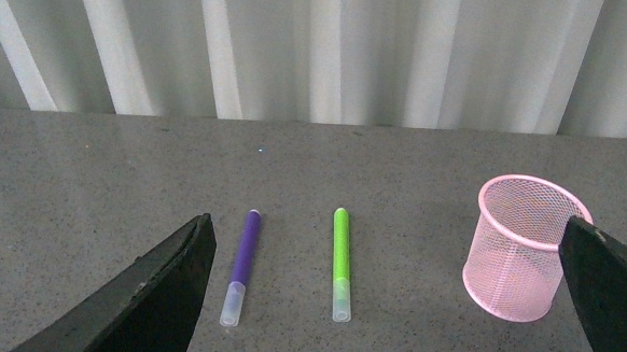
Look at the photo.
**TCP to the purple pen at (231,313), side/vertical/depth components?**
left: 10.5 centimetres; down: 23.8 centimetres; forward: 16.5 centimetres

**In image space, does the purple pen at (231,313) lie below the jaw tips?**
yes

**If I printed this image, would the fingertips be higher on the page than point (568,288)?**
yes

